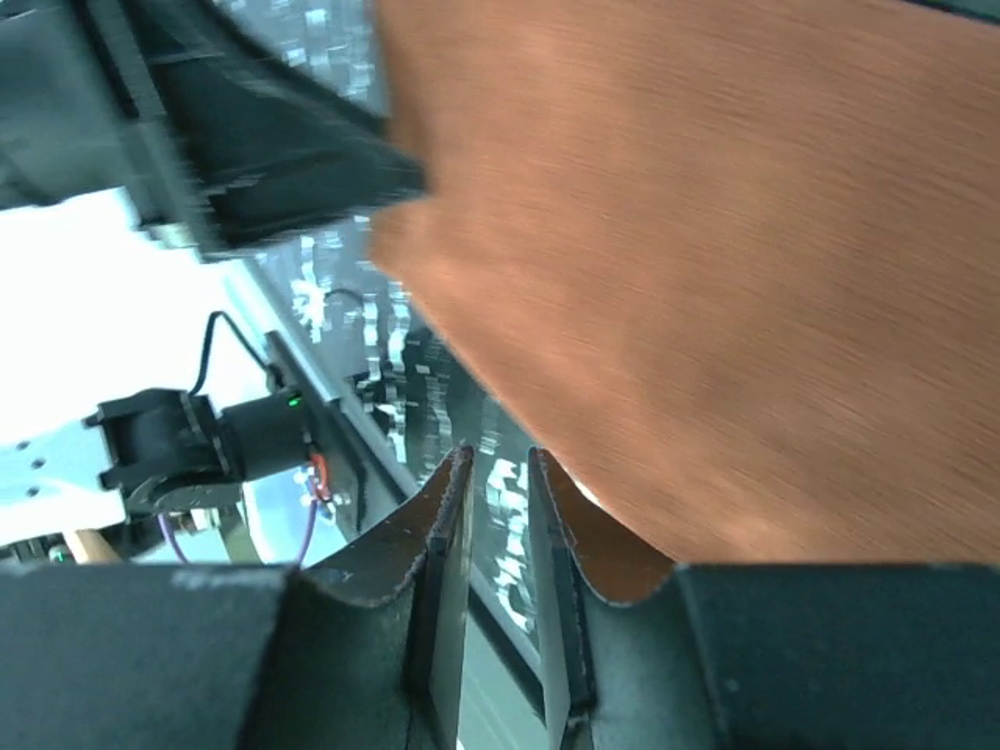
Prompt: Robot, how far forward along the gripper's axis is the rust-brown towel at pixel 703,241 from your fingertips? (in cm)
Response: 4.2 centimetres

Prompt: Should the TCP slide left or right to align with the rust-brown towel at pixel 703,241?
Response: right

